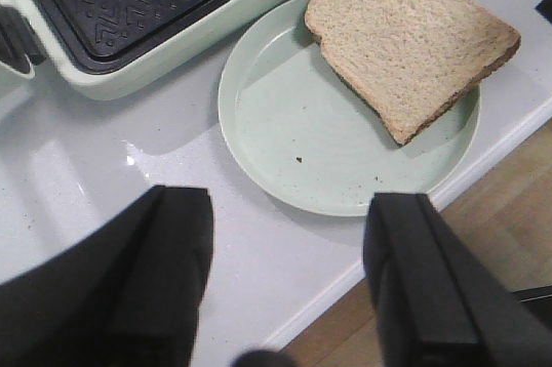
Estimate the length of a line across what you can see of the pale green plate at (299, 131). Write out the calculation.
True size ≈ 17.8 cm
Opposite edges: (227, 59), (442, 180)
Size in the image = √((442 − 227)² + (180 − 59)²) = 247 px
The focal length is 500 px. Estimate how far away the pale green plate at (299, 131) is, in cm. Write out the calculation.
Distance from the camera = focal length × true size ÷ size in the image = 500 × 17.8 ÷ 247 = 36.0 cm
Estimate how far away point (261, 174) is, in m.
0.355
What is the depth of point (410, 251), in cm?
9.2
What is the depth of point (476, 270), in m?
0.087
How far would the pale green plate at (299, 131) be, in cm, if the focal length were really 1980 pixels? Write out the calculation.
Distance from the camera = focal length × true size ÷ size in the image = 1980 × 17.8 ÷ 247 = 142.7 cm
